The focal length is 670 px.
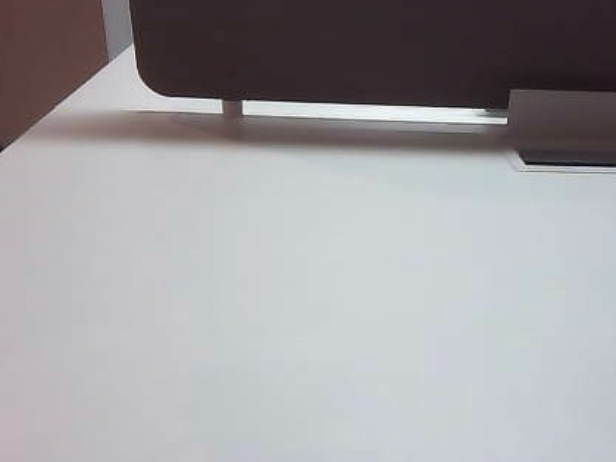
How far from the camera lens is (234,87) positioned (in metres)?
0.772

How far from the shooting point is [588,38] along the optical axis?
0.720 m

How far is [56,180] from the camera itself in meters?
0.616

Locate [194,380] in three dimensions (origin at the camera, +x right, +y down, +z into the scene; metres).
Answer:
(-0.061, 0.080, 0.363)

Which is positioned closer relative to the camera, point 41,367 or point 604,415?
point 604,415

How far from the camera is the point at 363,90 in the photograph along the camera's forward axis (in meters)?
0.764

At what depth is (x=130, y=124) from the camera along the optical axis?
76.1 centimetres

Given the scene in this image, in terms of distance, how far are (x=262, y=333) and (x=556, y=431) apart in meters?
0.176

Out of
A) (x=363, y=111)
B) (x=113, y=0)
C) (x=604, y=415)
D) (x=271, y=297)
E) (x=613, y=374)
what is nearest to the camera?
(x=604, y=415)

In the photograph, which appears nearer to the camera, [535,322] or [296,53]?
[535,322]

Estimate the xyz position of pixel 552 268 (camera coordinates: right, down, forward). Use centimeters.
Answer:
(17.9, 2.7, 47.7)

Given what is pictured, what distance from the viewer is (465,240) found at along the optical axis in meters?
0.518

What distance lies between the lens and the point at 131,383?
362 mm

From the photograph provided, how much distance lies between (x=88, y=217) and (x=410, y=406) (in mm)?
321

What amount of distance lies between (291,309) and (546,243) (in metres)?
0.221

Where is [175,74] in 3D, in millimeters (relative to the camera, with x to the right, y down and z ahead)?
(-146, -174, 770)

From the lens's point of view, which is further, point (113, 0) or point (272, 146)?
point (113, 0)

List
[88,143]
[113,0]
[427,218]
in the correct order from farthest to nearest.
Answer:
[113,0] → [88,143] → [427,218]

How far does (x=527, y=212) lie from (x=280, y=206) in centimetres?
21.4

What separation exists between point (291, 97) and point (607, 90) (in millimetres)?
360

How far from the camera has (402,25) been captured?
72.5 centimetres

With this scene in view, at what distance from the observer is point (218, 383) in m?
0.362

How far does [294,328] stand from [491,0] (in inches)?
18.59
